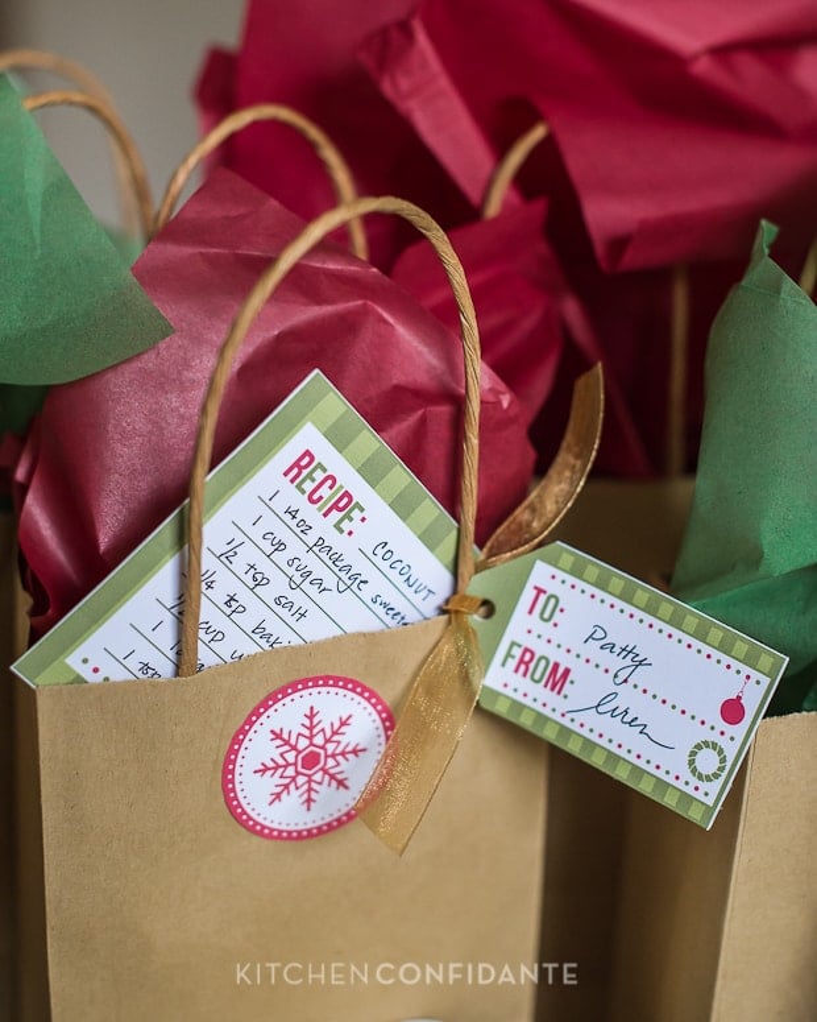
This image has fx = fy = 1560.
The gift tag at pixel (622,675): how long?
Options: 0.09 m | 0.05 m
-> 0.09 m
Not the length, the width: how wide is the gift tag at pixel (622,675)?
Options: 0.10 m | 0.05 m | 0.03 m | 0.19 m
-> 0.05 m
Next, the distance between the recipe card at pixel (270,557) and the gift tag at pixel (622,675).
Options: 0.23 m | 0.11 m | 0.05 m | 0.46 m
-> 0.11 m
